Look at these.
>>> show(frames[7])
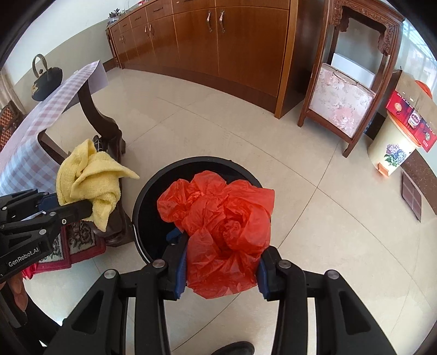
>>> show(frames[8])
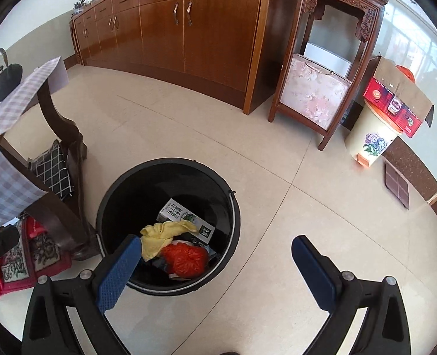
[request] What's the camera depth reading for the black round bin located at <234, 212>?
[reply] I'd say 27.4 centimetres.
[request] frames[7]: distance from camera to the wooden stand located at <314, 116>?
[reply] It's 63.4 centimetres away.
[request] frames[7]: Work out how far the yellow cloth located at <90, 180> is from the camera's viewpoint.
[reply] Estimated at 11.3 centimetres.
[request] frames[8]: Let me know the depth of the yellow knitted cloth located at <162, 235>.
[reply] Its depth is about 33.4 centimetres.
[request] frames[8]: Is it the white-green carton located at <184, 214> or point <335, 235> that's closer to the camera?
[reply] Closer: the white-green carton located at <184, 214>
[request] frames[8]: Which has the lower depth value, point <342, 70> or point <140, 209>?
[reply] Point <140, 209> sits closer.
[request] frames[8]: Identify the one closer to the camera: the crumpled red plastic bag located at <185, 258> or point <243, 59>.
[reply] Pretty sure it's the crumpled red plastic bag located at <185, 258>.
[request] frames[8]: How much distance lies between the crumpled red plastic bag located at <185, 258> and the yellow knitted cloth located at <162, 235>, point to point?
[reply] Somewhere around 7.4 centimetres.
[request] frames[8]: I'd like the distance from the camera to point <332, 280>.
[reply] That's 6.0 centimetres.
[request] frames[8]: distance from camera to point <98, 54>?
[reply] 115.8 centimetres from the camera.
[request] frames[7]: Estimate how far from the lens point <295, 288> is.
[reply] It's about 5.5 centimetres away.
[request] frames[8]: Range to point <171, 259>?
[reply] I'd estimate 29.9 centimetres.
